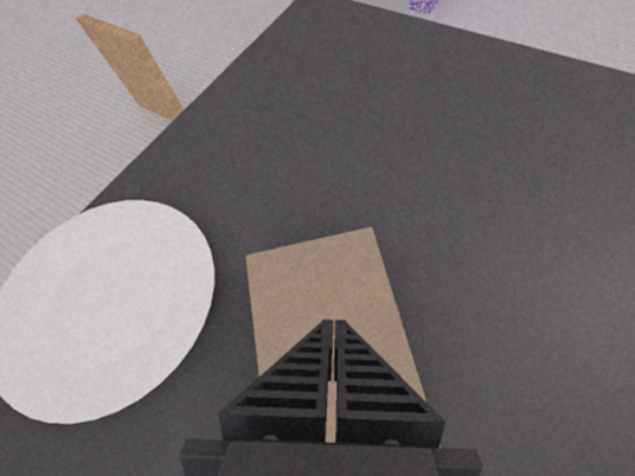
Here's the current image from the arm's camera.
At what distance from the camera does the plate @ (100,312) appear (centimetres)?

34.5

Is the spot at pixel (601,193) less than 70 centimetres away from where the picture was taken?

yes

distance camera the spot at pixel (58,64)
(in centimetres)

206.5

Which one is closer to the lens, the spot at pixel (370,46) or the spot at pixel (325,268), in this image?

spot at pixel (325,268)

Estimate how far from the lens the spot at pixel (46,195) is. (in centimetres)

158.5

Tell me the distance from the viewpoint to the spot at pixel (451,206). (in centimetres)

36.1

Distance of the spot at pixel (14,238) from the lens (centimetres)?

148.8

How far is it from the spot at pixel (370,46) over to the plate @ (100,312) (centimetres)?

50.9

